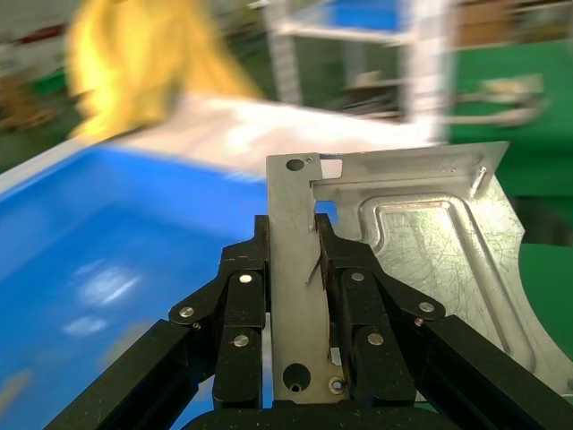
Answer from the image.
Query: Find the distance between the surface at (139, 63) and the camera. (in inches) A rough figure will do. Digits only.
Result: 37
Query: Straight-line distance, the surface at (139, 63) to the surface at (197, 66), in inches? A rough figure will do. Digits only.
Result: 7
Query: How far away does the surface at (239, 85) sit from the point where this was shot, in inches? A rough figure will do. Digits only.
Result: 46
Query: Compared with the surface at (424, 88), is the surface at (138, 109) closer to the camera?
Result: no
